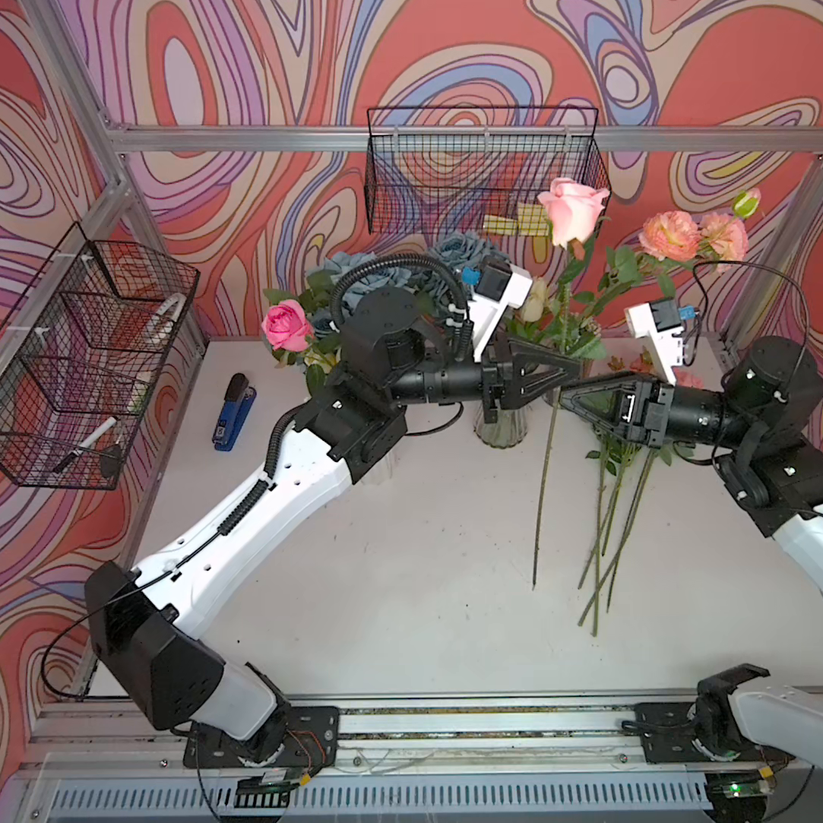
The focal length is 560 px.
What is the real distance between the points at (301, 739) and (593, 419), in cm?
57.5
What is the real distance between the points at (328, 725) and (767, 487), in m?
0.626
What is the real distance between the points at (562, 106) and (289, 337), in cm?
62.6
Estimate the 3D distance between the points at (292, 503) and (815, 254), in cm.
103.5
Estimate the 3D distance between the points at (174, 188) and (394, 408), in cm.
73.4
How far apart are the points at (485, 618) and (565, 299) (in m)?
0.544
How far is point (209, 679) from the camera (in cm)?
45.2
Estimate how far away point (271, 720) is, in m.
0.644
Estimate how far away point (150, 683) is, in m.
0.395
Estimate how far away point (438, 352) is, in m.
0.545
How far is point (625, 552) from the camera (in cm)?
92.1
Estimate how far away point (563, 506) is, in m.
0.969
